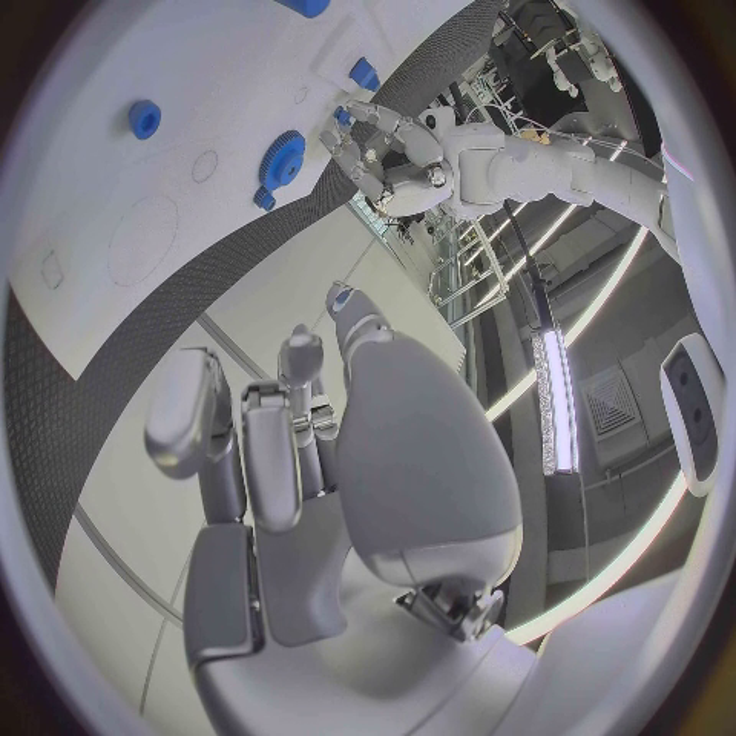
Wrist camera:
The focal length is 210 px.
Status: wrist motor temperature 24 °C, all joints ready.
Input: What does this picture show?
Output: A fisheye view shows a robot's grey hand in the foreground, with another robotic hand reaching over a white board that holds blue parts.
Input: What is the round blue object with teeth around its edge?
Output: It is a gear.
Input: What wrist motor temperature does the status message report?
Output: 24 °C
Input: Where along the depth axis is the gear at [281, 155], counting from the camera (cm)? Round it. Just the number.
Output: 15
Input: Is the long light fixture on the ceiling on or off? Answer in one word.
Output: On
